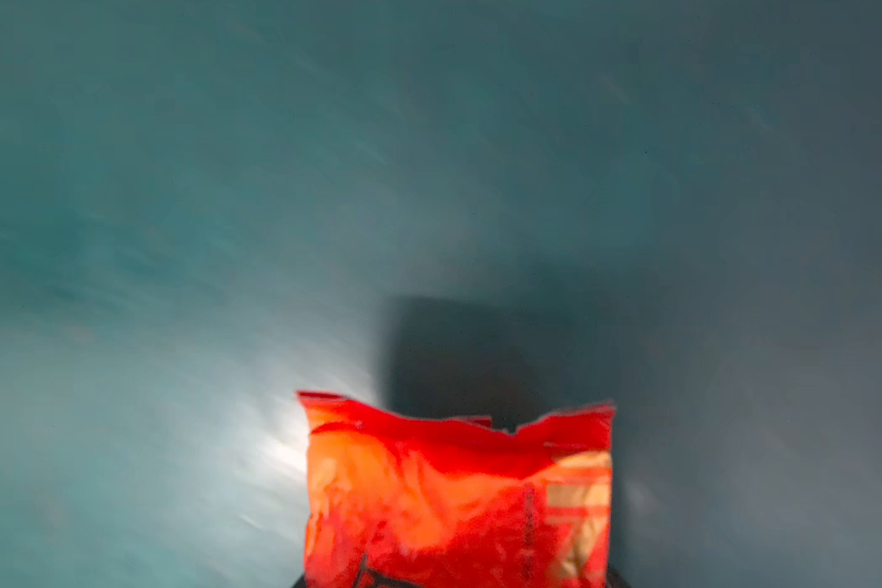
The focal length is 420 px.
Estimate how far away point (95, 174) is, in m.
0.098
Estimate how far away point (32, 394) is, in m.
0.110
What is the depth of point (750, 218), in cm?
8.5
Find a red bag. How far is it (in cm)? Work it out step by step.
Position in the image: (460, 522)
Edge pixels: (305, 565), (606, 565)
Apparent size = 606 - 305 = 301 px
Real size ≈ 5.2 cm
Depth = focal length × real size / apparent size = 420 × 5.2 / 301 = 7.3 cm
